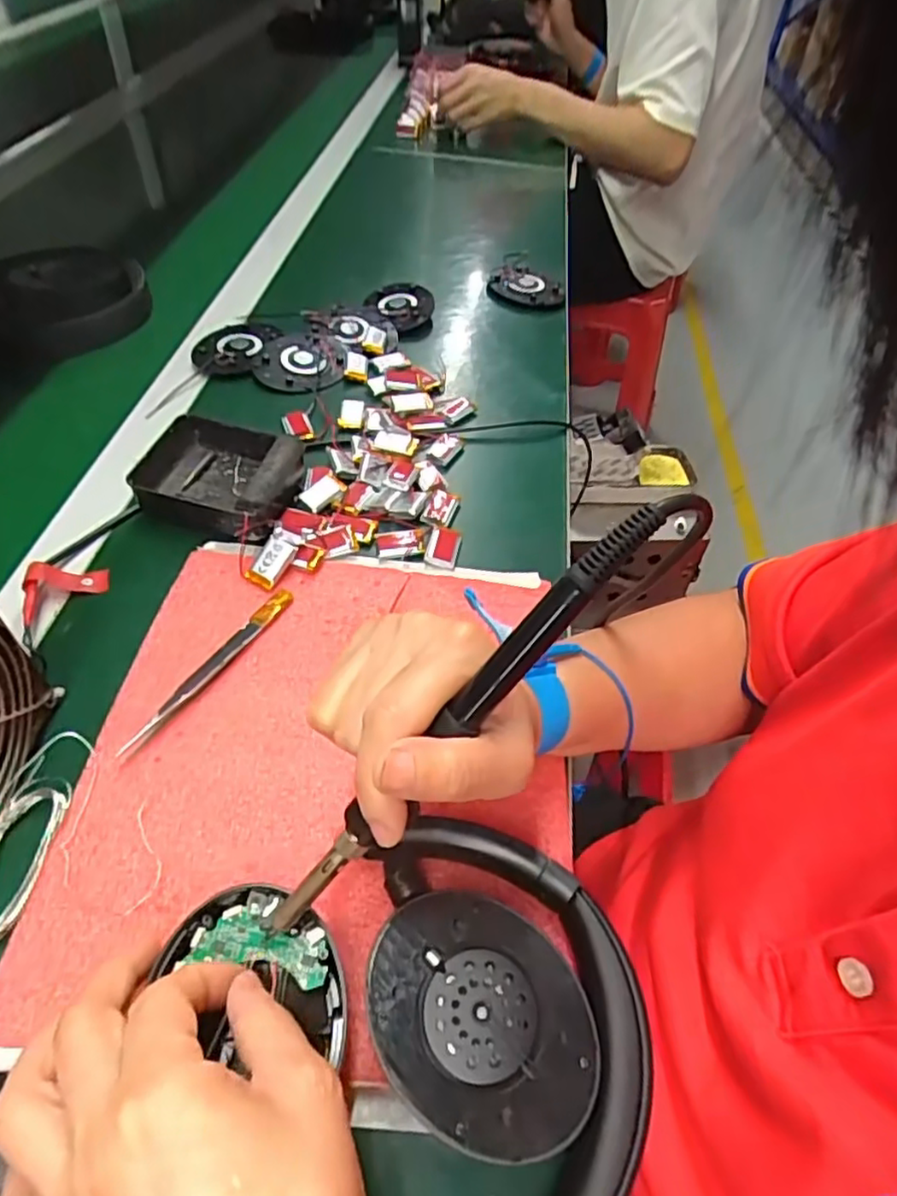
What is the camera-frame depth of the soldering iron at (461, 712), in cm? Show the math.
Opposite edges: (267, 923), (708, 504)
Real size parallel to the image plane ≈ 20.8 cm
Apparent size = √((708 − 267)² + (923 − 504)²) = 608 px
Focal length ≈ 670 px
Distance = focal length × real size ÷ apparent size = 670 × 20.8 ÷ 608 = 22.9 cm
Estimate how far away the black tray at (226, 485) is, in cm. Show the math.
Opposite edges: (127, 477), (303, 477)
Real size parallel to the image plane ≈ 11.8 cm
Apparent size = 303 − 127 = 176 px
Distance = focal length × real size ÷ apparent size = 670 × 11.8 ÷ 176 = 44.9 cm
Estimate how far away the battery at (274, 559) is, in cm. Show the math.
Opposite edges: (290, 537), (255, 585)
Real size parallel to the image plane ≈ 3.6 cm
Apparent size = √((290 − 255)² + (585 − 537)²) = 59 px
Distance = focal length × real size ÷ apparent size = 670 × 3.6 ÷ 59 = 40.9 cm
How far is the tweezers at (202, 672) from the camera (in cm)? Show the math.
Opposite edges: (118, 758), (289, 593)
Real size parallel to the image plane ≈ 12.8 cm
Apparent size = √((289 − 118)² + (758 − 593)²) = 238 px
Distance = focal length × real size ÷ apparent size = 670 × 12.8 ÷ 238 = 36.0 cm
